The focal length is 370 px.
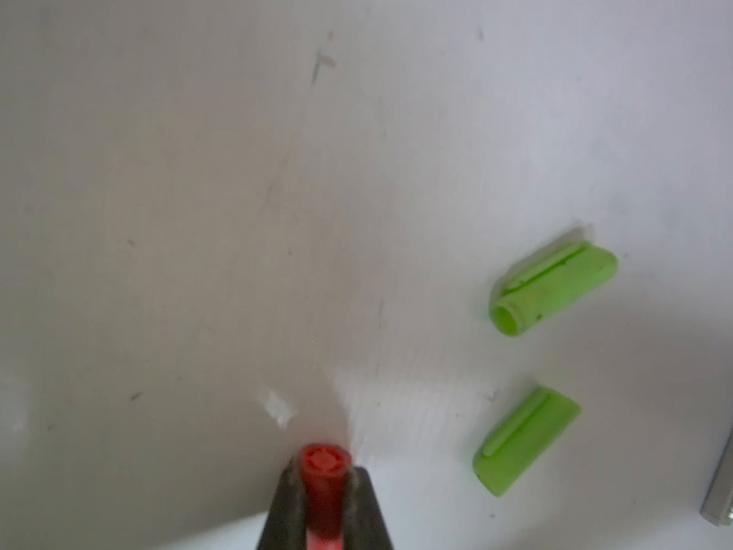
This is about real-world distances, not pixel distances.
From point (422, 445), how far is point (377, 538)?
0.046 m

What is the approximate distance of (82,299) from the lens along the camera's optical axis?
58 millimetres

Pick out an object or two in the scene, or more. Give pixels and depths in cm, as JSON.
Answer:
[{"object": "held cap", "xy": [321, 462], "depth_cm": 8.7}]

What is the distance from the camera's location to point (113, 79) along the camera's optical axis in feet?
0.177

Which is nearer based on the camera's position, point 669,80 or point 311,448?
point 311,448

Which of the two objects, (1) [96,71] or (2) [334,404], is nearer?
(1) [96,71]

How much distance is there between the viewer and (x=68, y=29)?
0.164 feet

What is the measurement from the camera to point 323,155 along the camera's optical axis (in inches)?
2.95

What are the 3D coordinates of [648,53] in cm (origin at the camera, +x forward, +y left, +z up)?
(11.9, -8.2, 6.1)

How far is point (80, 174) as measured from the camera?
5.4cm

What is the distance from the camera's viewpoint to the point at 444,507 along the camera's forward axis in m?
0.127

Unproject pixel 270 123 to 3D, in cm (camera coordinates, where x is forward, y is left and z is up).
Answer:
(6.8, 1.9, 2.7)

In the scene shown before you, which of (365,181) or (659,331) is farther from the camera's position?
(659,331)

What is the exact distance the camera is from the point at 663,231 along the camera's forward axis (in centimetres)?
14.9

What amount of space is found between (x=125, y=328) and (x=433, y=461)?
0.318ft

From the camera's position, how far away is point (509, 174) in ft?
0.336

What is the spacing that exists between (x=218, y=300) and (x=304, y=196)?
0.027 metres

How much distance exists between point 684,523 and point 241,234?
0.339 meters
